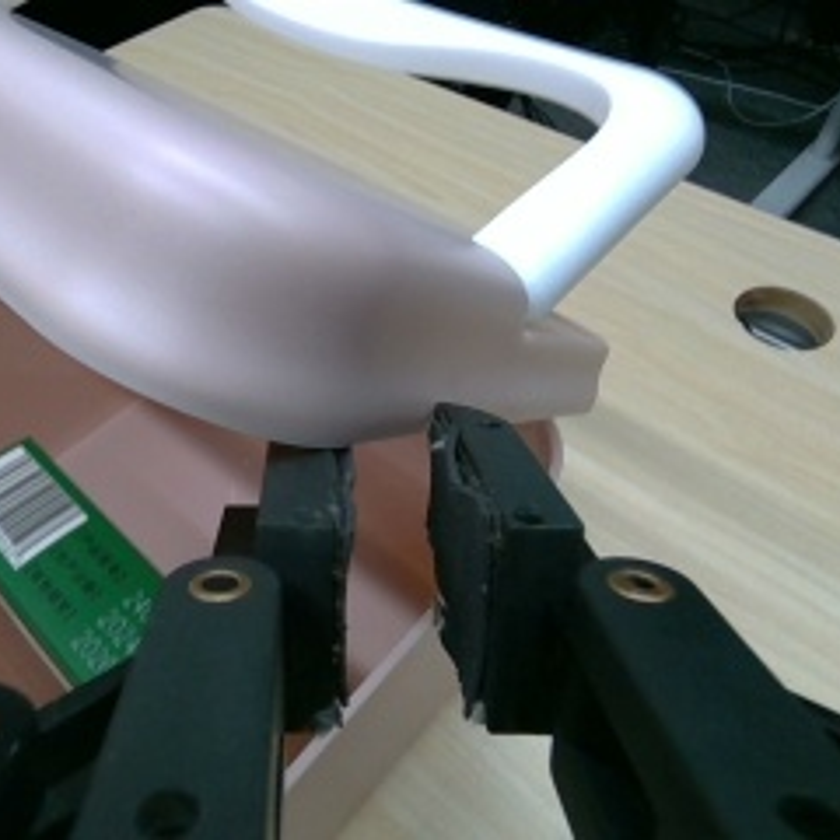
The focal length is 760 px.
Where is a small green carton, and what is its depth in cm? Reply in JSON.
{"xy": [50, 561], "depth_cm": 17.2}
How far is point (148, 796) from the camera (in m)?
0.05
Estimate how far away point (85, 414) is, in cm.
36.3
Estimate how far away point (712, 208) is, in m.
0.46
